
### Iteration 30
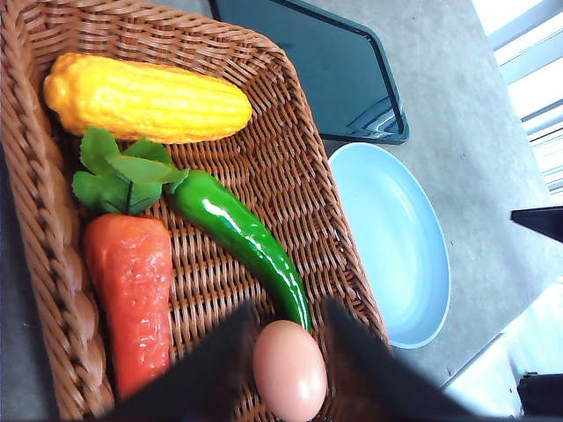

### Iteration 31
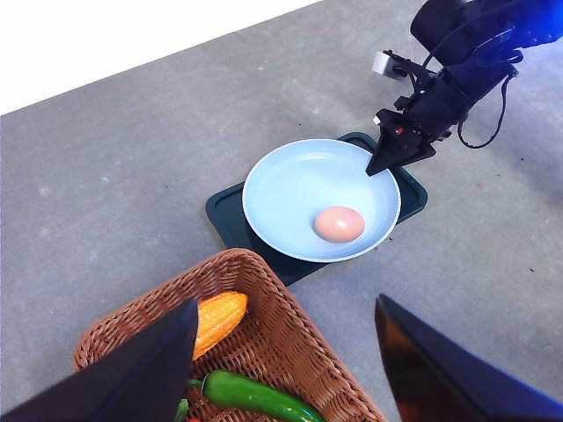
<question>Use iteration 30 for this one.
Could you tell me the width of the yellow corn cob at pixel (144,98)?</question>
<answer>0.041m</answer>
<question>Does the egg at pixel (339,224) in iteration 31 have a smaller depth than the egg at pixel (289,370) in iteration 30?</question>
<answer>no</answer>
